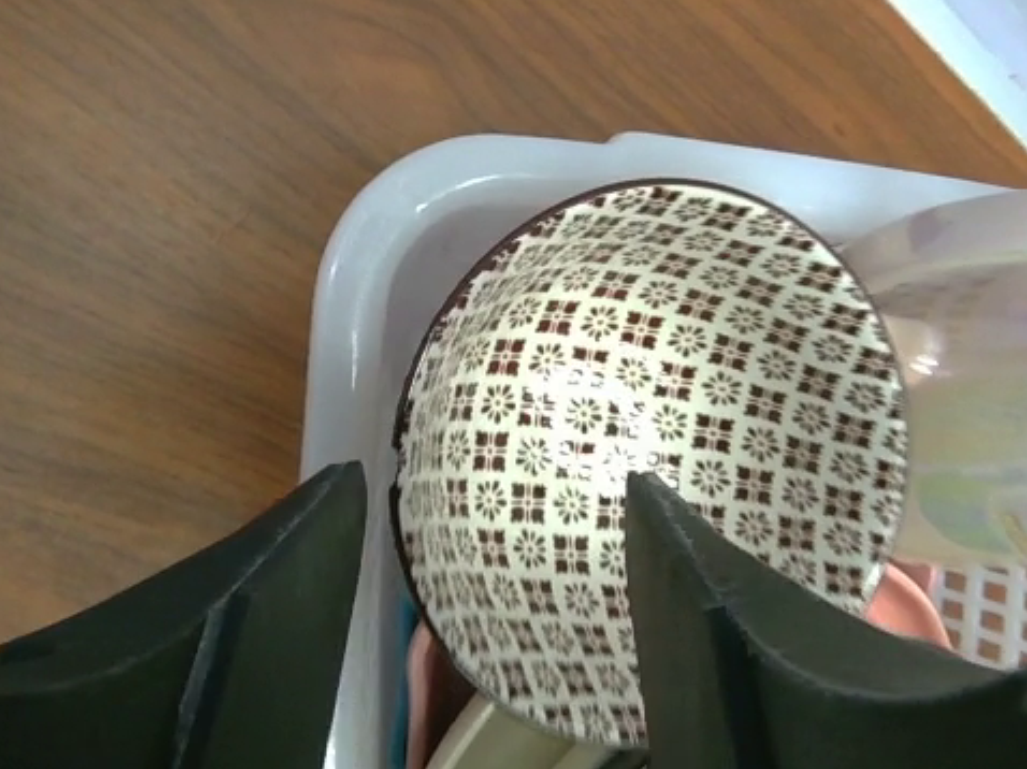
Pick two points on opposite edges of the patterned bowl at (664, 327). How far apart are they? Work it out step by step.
Physical span ≈ 11.4 cm
Opposite edges: (410, 586), (873, 310)
Span in pixels = √((873 - 410)² + (586 - 310)²) = 539 px
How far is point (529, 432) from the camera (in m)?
0.20
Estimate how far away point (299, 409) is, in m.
0.26
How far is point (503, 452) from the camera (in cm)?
20.0
